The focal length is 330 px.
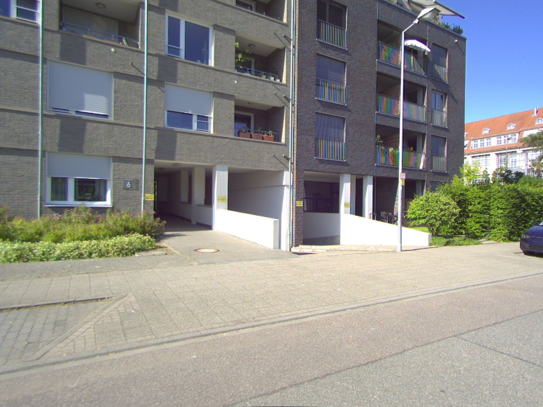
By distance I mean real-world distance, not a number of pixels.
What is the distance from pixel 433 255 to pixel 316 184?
55.4ft

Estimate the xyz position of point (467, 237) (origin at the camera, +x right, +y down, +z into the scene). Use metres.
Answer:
(8.40, 1.40, 13.98)

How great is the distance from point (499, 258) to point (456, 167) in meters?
10.8

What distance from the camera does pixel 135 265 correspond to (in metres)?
7.47

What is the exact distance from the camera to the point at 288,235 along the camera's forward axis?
1677 cm

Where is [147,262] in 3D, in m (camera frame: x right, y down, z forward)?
(-2.87, 1.33, 7.88)

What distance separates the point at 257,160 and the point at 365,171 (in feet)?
22.1

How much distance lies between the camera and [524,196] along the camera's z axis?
1557cm

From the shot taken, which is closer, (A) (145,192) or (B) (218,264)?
(B) (218,264)

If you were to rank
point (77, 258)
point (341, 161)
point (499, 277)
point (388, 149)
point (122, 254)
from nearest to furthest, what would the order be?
point (499, 277) < point (77, 258) < point (122, 254) < point (341, 161) < point (388, 149)

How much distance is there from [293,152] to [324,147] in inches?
85.1

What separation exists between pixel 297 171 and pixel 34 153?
10546 millimetres

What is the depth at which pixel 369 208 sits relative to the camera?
19.1 m

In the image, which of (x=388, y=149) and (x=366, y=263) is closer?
(x=366, y=263)

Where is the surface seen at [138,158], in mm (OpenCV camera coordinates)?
(-5206, -1716, 13364)

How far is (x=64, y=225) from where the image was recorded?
1003 cm

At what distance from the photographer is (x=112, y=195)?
1295 cm

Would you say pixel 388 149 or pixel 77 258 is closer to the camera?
pixel 77 258

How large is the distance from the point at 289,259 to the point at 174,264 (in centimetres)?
285

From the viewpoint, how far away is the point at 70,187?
40.9ft

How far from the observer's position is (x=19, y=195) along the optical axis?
11558mm

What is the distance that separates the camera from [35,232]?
978cm

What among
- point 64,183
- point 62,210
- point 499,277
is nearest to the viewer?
point 499,277
